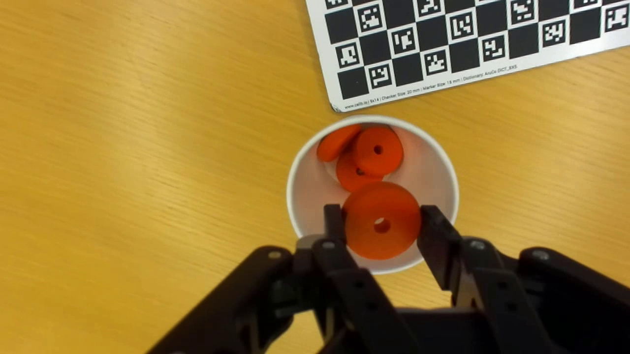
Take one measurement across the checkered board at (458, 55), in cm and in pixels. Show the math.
Physical size ≈ 18.3 cm
Opposite edges: (319, 55), (580, 55)
Size in the image = 580 − 319 = 261 px
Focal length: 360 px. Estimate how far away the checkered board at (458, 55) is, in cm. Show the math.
Distance from the camera = focal length × physical size ÷ size in the image = 360 × 18.3 ÷ 261 = 25.2 cm
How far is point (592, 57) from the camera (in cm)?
26.0
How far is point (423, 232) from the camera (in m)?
0.16
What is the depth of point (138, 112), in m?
0.29
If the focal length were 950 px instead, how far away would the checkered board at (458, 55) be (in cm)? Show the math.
Distance from the camera = focal length × physical size ÷ size in the image = 950 × 18.3 ÷ 261 = 66.6 cm
